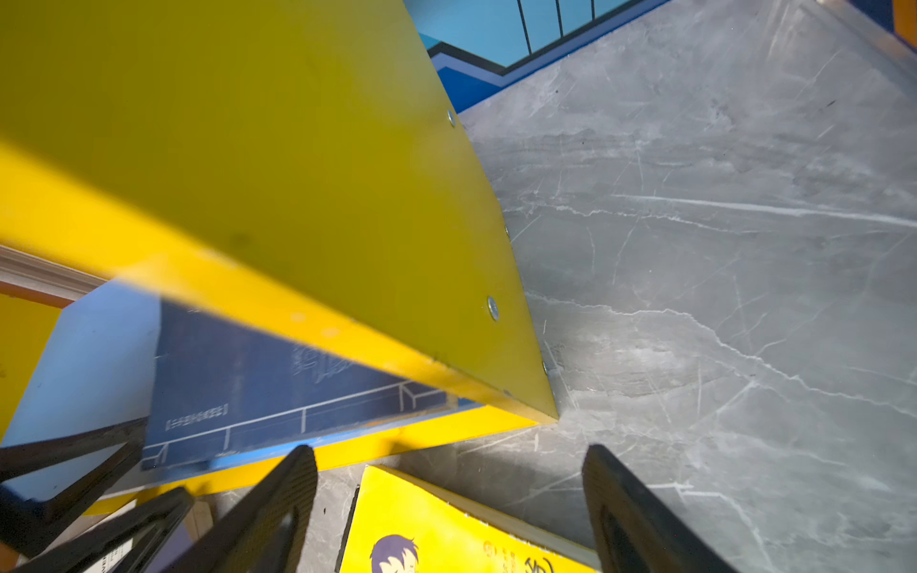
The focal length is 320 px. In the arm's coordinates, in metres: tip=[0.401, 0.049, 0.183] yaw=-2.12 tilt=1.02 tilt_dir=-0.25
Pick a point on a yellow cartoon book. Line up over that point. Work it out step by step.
Yellow cartoon book: at (418, 530)
Where the gripper would land: (549, 456)
Error right in the picture ≈ -0.087 m
Error up in the picture ≈ -0.040 m
Picture right, in the arm's axes = (cos(yaw), sin(yaw)) = (cos(-2.12), sin(-2.12)) = (-0.522, -0.853)
Picture up, in the arm's axes = (-sin(yaw), cos(yaw)) = (0.853, -0.522)
Move = error right × picture right + error up × picture up = -0.087 × (-0.522, -0.853) + (-0.040) × (0.853, -0.522) = (0.011, 0.095) m
New position = tip + move = (0.401, 0.049) + (0.011, 0.095) = (0.412, 0.144) m
Length of the move = √(0.011² + 0.095²) = 0.096 m
Lined up before moving (within 0.02 m)? 0.096 ≥ 0.02, so no
